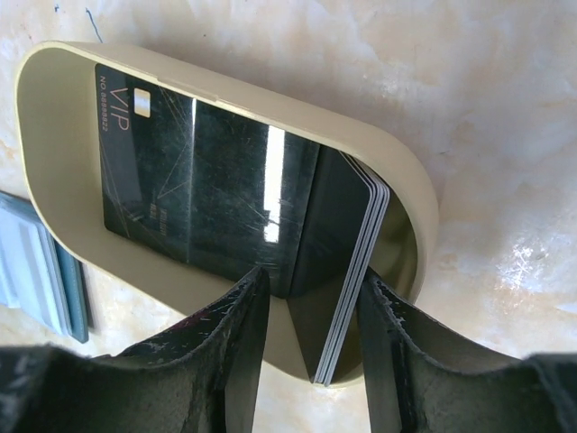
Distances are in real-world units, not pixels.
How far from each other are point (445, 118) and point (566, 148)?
0.135 feet

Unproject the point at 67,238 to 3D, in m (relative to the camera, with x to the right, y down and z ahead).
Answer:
(-0.110, 0.011, 0.204)

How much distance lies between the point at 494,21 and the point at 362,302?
102 millimetres

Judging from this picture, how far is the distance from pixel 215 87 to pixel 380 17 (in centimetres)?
6.4

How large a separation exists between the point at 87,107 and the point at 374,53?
0.453ft

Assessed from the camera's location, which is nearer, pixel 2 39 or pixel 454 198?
pixel 454 198

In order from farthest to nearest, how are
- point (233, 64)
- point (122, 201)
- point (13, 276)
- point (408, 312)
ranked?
point (13, 276) → point (122, 201) → point (233, 64) → point (408, 312)

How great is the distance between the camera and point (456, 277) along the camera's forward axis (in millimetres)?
157

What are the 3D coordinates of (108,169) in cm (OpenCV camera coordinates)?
(-8.7, -2.3, 19.8)

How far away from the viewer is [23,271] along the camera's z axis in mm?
301

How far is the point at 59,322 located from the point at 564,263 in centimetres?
32.3

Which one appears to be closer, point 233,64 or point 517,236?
point 517,236

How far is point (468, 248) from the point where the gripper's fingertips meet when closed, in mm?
63

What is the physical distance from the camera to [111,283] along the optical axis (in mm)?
278

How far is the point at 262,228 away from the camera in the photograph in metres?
0.17

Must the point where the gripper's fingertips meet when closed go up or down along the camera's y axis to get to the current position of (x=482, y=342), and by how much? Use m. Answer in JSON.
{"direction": "down", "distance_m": 0.033}

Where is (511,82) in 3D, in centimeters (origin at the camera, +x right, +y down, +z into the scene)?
(7.5, -4.5, 12.4)

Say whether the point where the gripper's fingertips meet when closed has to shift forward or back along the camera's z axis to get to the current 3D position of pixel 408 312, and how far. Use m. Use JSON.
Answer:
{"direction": "back", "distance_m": 0.053}

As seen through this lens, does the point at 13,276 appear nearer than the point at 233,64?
No

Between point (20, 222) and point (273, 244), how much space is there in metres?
0.20

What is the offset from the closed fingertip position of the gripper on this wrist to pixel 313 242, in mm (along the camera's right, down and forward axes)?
(1, -11, 10)

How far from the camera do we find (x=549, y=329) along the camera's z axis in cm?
14.5

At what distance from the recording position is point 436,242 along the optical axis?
156mm

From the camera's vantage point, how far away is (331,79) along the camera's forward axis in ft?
0.51

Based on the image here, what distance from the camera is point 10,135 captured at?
10.68 inches

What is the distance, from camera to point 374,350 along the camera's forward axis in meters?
0.10

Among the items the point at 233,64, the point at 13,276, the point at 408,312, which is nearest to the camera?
the point at 408,312
